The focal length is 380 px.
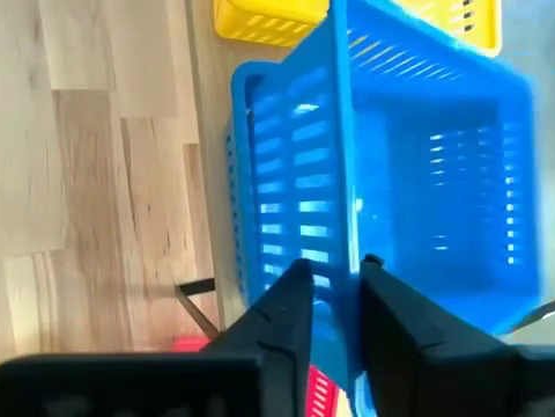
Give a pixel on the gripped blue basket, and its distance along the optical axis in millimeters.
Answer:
(419, 174), 228 millimeters

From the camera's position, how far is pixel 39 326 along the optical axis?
287 millimetres

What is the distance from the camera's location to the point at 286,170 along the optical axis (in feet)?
0.411

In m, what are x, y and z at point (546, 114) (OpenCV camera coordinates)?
(1.471, -0.516, 1.968)

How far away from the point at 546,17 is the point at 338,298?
257.2 centimetres

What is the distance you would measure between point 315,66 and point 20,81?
0.875 feet

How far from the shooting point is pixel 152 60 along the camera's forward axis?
0.317 metres

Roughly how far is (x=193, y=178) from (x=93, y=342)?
0.154 meters

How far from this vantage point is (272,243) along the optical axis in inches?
5.39

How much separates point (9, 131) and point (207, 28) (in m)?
0.184

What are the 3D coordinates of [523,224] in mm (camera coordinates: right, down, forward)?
(130, 8, 191)

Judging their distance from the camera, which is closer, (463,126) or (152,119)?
(463,126)

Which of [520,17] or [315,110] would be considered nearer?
[315,110]

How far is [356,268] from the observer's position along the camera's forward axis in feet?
0.301

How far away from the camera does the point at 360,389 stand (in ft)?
0.296

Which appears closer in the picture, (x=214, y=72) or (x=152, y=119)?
(x=214, y=72)

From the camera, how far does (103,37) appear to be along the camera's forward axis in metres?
0.301

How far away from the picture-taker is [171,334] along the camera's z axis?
32.9cm
